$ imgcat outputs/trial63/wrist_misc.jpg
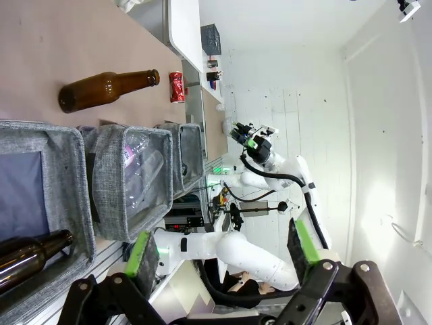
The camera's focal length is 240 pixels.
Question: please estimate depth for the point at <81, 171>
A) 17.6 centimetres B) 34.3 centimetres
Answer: B

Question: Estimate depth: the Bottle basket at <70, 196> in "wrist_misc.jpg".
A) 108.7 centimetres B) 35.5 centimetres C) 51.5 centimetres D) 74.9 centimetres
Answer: B

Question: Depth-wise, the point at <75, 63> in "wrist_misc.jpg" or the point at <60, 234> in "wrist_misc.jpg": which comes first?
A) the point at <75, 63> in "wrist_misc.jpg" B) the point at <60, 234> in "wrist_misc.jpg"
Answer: B

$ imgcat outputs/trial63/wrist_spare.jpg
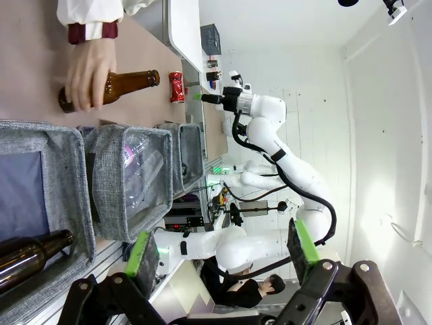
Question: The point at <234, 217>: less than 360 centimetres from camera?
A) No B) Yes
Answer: B

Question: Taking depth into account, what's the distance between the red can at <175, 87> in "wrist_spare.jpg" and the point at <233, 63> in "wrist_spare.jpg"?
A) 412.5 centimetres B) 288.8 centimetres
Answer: B

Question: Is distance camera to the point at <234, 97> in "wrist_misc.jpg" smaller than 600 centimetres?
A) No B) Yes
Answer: B

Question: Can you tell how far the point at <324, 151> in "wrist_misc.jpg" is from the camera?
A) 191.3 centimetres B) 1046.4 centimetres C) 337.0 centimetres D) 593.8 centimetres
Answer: C

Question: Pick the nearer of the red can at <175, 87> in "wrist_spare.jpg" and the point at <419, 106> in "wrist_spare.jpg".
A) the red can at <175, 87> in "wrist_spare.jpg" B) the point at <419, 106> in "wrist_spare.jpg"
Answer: A

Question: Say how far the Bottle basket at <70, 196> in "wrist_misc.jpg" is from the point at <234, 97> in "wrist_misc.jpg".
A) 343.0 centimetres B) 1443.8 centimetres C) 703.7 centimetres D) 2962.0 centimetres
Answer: A

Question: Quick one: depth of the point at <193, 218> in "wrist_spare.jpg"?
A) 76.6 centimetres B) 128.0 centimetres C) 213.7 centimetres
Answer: C

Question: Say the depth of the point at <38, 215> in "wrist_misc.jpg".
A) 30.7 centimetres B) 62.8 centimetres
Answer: A

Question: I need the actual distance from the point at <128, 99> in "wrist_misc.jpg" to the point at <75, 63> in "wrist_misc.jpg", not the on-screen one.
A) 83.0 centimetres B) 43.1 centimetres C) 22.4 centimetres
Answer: C

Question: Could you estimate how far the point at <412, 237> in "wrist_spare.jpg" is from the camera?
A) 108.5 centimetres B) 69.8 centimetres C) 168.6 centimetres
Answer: C

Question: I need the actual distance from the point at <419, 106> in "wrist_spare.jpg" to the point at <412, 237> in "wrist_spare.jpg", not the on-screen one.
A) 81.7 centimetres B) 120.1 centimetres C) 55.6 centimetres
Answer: B

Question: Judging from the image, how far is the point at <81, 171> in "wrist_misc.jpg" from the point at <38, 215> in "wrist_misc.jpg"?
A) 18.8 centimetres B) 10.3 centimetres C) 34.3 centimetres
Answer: B

